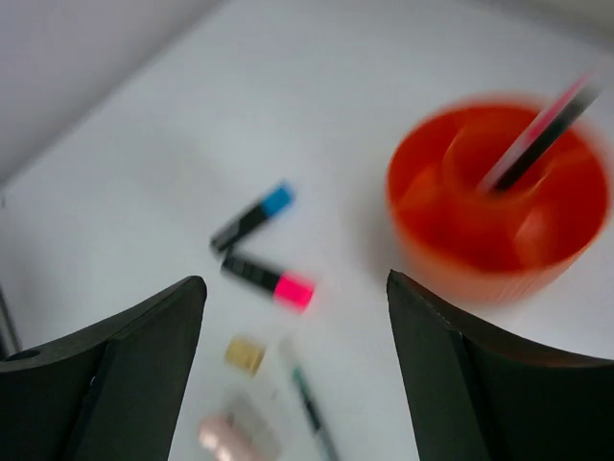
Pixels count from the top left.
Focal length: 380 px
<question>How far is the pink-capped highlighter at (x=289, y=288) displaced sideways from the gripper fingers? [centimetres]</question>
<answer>1.3 centimetres left</answer>
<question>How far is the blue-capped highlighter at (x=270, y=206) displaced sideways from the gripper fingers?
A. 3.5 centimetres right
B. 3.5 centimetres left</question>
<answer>B.</answer>
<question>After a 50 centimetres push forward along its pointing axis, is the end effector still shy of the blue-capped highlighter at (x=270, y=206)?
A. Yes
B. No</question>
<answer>B.</answer>
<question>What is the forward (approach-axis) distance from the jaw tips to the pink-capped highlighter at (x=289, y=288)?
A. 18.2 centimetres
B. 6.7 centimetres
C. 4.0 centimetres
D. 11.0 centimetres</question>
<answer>D.</answer>
